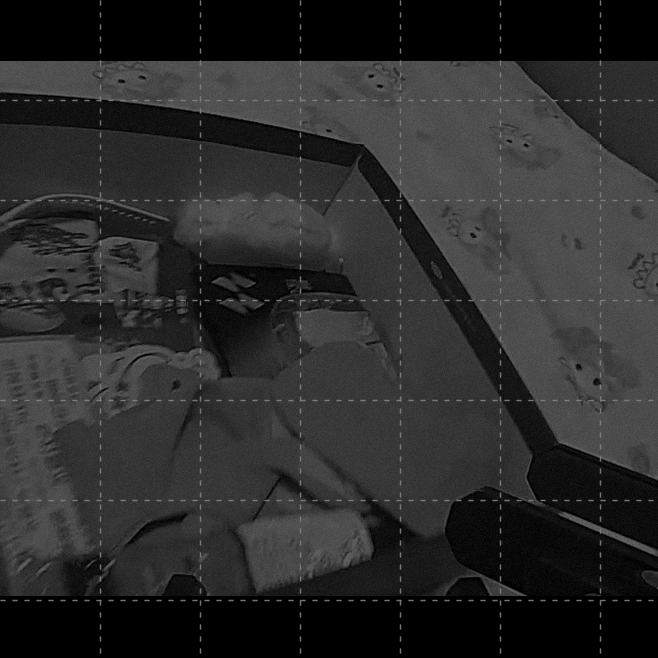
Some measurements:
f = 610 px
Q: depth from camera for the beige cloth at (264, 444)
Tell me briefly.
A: Close to 23.8 cm.
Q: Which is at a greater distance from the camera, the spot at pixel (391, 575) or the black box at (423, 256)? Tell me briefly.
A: The black box at (423, 256), I'd say.
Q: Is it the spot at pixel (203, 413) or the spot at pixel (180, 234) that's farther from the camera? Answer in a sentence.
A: The spot at pixel (180, 234) is the more distant one.
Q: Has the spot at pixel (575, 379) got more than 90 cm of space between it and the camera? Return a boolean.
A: false
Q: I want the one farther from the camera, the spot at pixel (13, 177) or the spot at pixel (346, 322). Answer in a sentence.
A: The spot at pixel (346, 322) is more distant.
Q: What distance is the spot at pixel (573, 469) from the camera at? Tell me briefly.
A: Looks like 16.3 cm.
